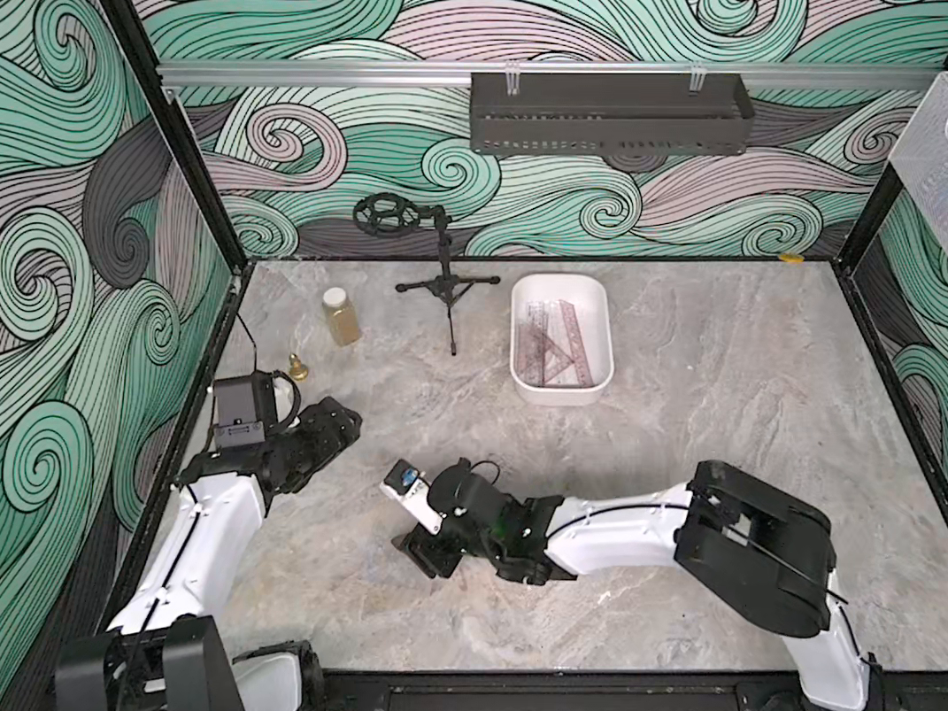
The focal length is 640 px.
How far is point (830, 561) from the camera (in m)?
0.54
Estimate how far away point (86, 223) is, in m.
0.85
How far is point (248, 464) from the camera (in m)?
0.60
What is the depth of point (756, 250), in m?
1.27
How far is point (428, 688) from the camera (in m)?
0.78
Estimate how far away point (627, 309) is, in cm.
116.6
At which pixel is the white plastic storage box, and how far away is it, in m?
(561, 329), 1.124 m
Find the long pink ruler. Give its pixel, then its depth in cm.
(579, 352), 108.6 cm
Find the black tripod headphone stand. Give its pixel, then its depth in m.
(392, 214), 0.943 m
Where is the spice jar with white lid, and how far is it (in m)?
(346, 327), 1.085 m
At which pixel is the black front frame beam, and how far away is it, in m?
(564, 706), 0.774 m
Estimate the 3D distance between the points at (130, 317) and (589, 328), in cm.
71.9
